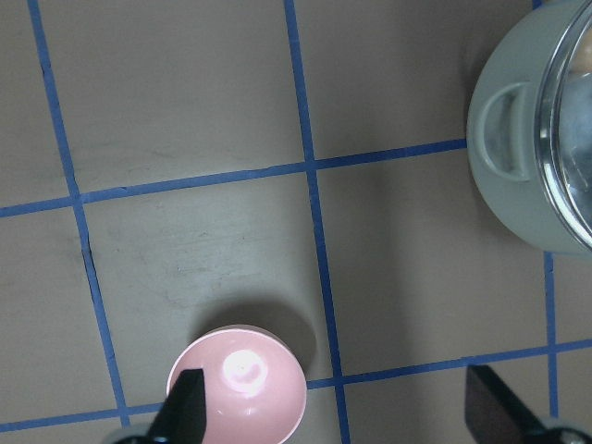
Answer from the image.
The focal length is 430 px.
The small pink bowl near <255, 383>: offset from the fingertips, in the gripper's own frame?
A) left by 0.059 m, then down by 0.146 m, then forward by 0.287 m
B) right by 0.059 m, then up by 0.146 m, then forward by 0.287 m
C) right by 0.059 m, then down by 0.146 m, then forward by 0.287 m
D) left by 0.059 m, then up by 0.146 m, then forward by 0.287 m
A
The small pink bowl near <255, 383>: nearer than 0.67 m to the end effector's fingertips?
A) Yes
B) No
A
